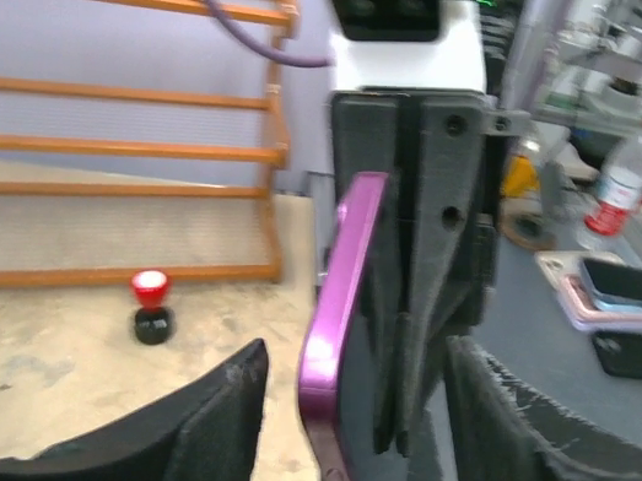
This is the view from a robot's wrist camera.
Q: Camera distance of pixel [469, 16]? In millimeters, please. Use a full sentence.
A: Seen from the camera, pixel [469, 16] lies at a depth of 198 mm.
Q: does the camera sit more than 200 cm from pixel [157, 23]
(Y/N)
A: N
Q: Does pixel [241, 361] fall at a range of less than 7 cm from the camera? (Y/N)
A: N
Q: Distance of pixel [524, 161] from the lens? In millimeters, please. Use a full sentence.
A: The depth of pixel [524, 161] is 866 mm.
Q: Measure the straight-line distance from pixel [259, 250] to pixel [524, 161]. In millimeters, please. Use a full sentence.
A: Taking depth into account, pixel [259, 250] and pixel [524, 161] are 478 mm apart.
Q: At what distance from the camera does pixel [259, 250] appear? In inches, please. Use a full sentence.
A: From the viewpoint of this photo, pixel [259, 250] is 27.7 in away.
